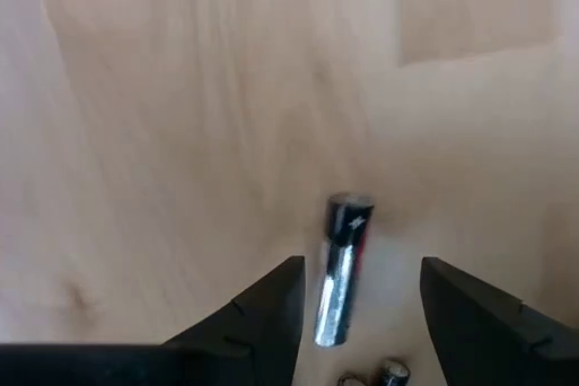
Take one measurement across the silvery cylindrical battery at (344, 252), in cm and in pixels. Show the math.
Physical size ≈ 5.3 cm
Edges: (335, 346), (351, 195)
Apparent size = √((351 − 335)² + (346 − 195)²) = 152 px
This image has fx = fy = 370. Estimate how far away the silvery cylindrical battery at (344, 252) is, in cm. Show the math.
Distance from the camera = focal length × physical size ÷ apparent size = 370 × 5.3 ÷ 152 = 12.9 cm
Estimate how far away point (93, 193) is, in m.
0.112
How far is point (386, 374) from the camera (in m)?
0.138
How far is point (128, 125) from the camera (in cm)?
10.7
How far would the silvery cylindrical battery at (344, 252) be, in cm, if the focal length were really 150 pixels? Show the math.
Distance from the camera = focal length × physical size ÷ apparent size = 150 × 5.3 ÷ 152 = 5.2 cm
